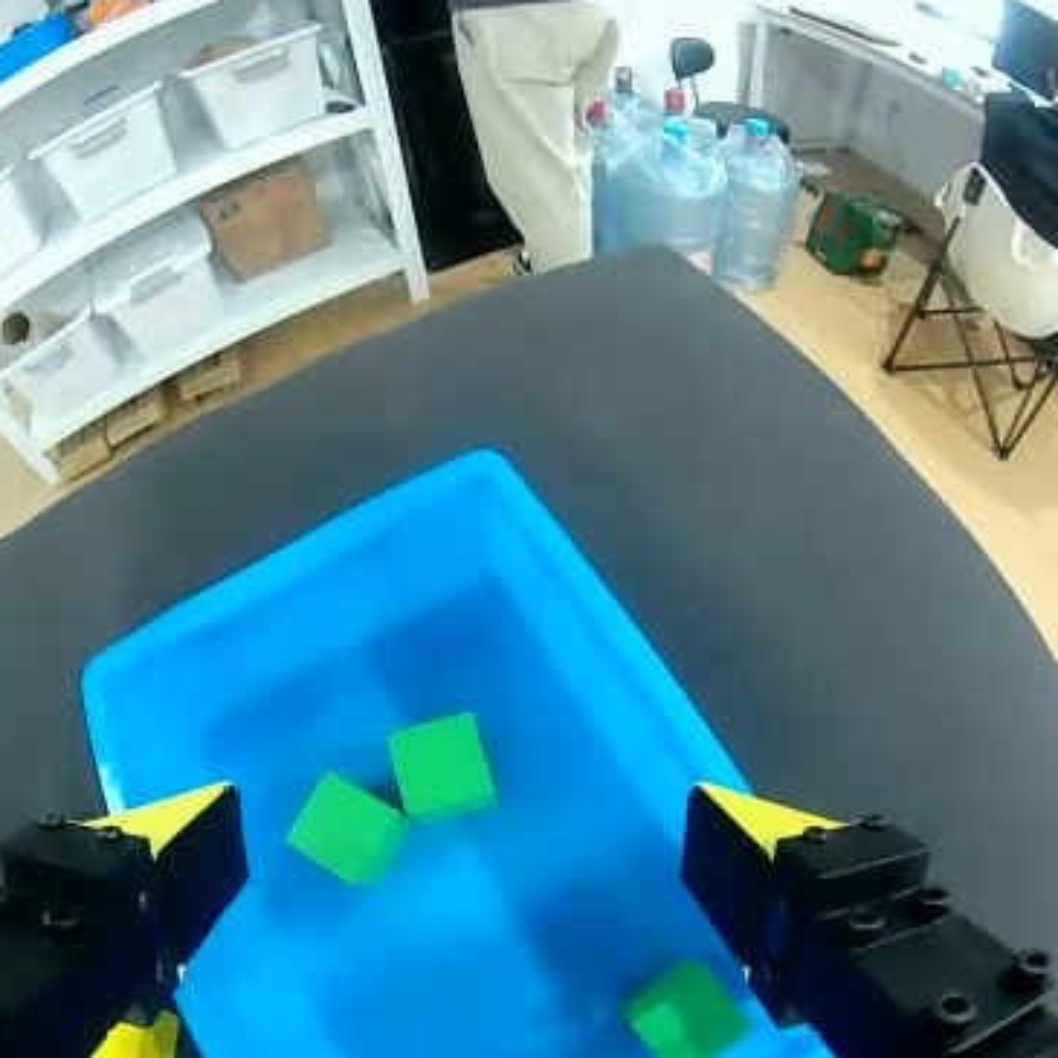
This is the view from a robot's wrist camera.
Q: would the green cubes be more than 0.7 inches across
Reply YES or NO.
A: YES.
